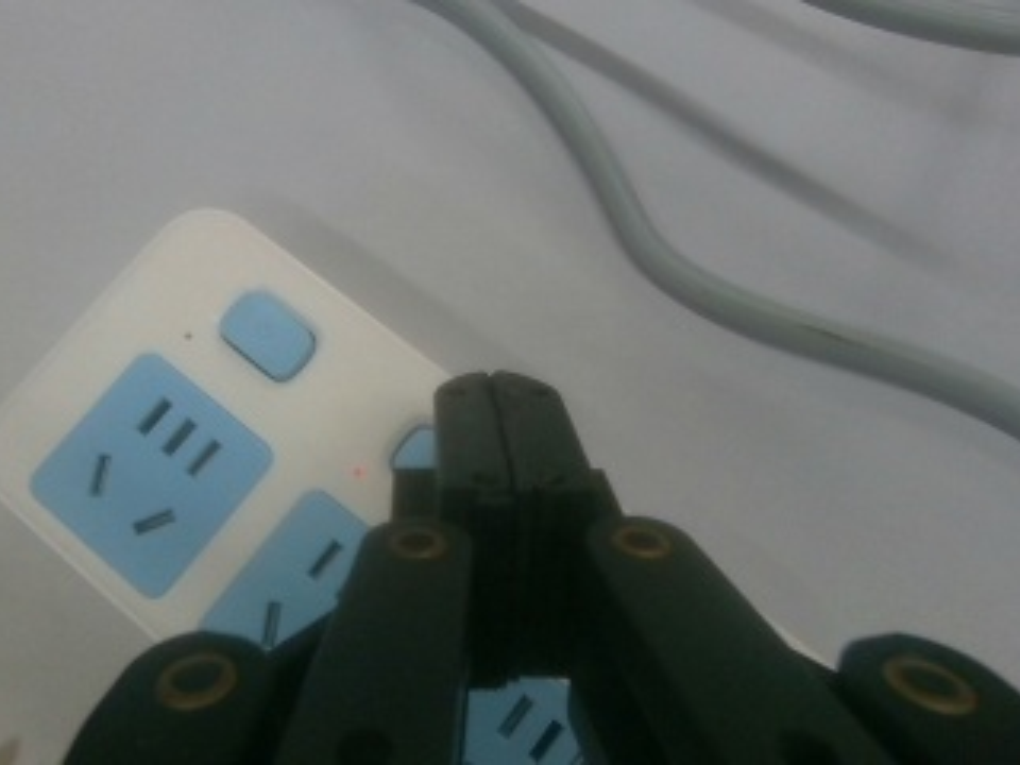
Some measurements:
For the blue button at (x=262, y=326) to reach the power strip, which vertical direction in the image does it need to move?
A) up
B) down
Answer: B) down
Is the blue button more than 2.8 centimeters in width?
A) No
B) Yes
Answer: A) No
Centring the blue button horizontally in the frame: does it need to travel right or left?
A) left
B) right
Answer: B) right
